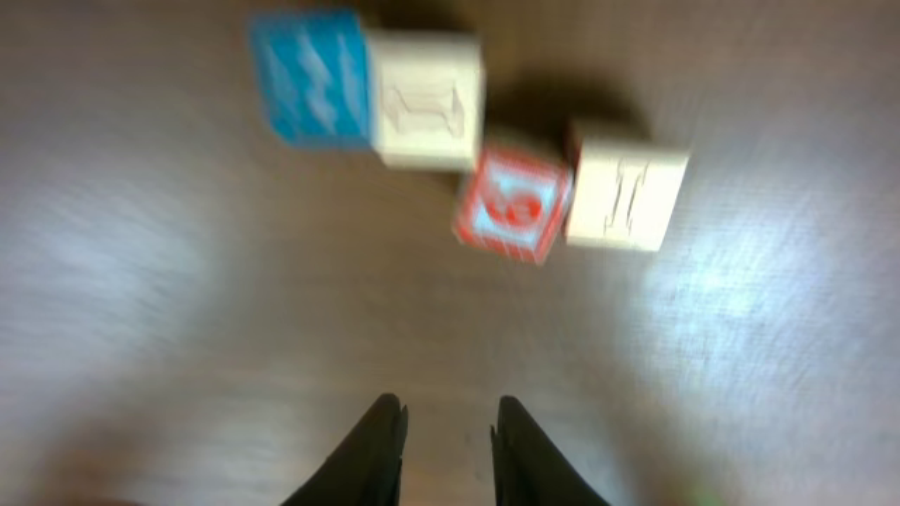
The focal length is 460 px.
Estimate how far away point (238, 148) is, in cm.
18.1
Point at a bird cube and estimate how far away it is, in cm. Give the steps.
Position in the image: (426, 63)
Endpoints: (371, 101), (483, 101)
Size in the image = 483 - 371 = 112 px
Actual size ~ 3.4 cm
Depth = focal length * actual size / size in the image = 460 * 3.4 / 112 = 14.0 cm
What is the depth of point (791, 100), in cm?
16.0
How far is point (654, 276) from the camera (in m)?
0.19
